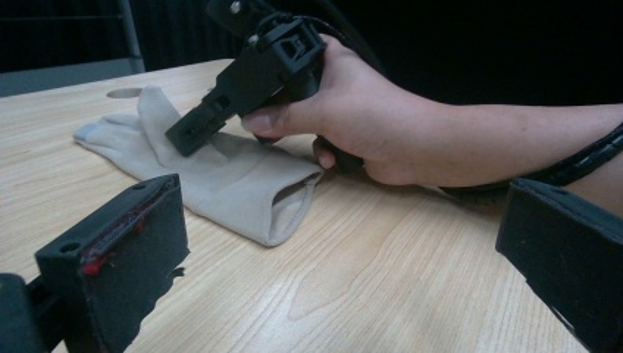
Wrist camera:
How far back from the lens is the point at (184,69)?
0.551 metres

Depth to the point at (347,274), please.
0.172 metres

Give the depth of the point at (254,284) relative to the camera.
0.164 metres

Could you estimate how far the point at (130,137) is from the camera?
0.287 metres

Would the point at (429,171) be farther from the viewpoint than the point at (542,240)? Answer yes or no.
Yes

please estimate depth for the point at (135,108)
0.379 metres

